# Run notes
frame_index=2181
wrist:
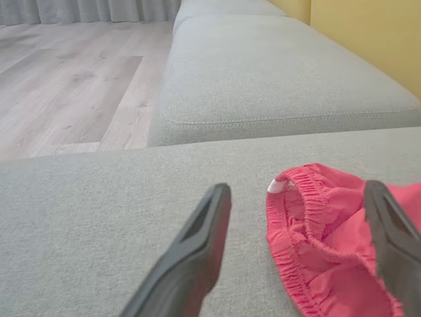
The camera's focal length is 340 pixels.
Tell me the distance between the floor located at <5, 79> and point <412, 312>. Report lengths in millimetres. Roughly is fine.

2322 millimetres

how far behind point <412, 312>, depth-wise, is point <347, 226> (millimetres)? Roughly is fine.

150 millimetres

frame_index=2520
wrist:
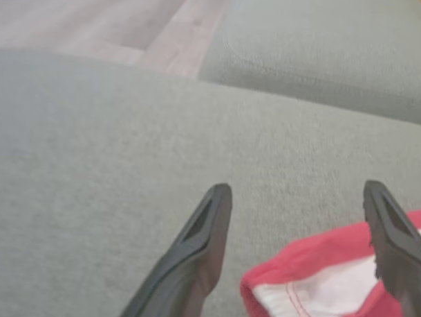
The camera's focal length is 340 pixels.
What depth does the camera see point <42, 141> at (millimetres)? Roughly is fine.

247 millimetres

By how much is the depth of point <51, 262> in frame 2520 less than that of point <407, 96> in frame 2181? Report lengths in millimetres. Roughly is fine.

467 millimetres

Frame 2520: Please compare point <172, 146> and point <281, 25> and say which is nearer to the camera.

Point <172, 146>

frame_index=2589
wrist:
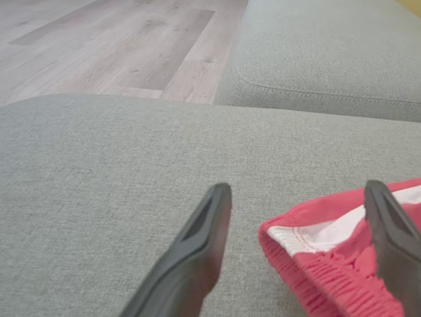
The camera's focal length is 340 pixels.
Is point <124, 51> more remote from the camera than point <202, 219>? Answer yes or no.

Yes

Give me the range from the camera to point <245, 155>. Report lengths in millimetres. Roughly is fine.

291 millimetres

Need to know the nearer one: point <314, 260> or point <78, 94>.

Point <314, 260>

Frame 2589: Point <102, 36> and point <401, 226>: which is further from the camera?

Point <102, 36>

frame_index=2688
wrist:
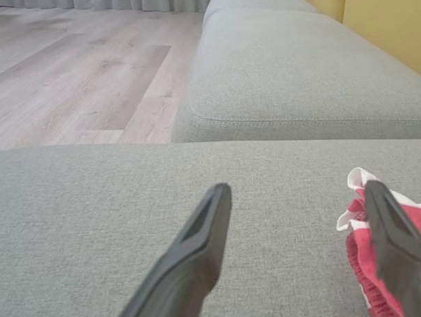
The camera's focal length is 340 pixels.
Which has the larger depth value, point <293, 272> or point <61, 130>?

Point <61, 130>

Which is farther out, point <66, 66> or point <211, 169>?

Point <66, 66>

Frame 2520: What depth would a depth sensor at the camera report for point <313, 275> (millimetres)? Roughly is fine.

133 millimetres

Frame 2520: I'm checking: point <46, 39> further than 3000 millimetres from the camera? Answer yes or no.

No

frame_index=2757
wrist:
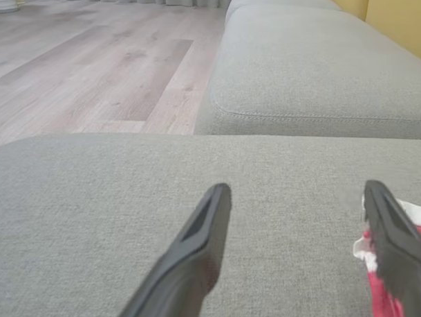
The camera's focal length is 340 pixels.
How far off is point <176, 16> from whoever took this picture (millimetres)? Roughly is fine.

3025 millimetres

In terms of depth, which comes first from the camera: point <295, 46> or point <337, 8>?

Point <295, 46>

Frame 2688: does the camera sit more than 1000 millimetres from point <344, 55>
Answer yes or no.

No

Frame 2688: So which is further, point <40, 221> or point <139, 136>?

Point <139, 136>

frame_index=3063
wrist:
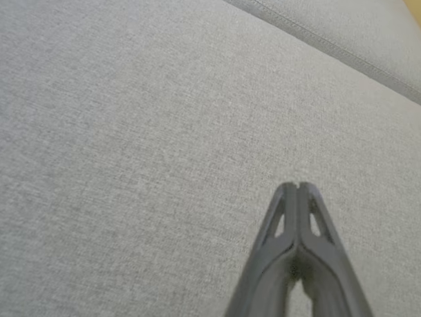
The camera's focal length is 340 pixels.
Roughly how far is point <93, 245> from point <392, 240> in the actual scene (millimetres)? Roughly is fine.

191 millimetres

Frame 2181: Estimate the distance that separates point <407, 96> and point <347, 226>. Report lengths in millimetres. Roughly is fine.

564 millimetres

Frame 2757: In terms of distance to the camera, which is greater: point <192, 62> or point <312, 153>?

Point <192, 62>

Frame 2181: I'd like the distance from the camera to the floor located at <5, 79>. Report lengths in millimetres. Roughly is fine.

2059 millimetres

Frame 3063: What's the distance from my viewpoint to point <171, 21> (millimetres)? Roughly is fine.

321 millimetres

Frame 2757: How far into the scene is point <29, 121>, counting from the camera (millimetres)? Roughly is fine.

1330 millimetres

